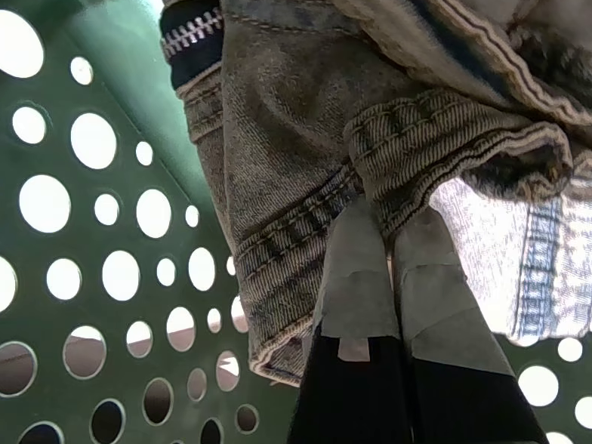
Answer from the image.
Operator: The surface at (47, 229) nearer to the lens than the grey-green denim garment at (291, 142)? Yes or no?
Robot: No
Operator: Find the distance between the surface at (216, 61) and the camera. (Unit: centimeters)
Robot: 14.8 cm
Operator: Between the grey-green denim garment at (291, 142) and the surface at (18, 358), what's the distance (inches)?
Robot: 3.9 in
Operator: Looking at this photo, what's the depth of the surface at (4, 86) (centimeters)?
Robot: 15.6 cm
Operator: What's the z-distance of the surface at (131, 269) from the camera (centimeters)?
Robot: 18.5 cm
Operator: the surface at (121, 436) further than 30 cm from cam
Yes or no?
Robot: No
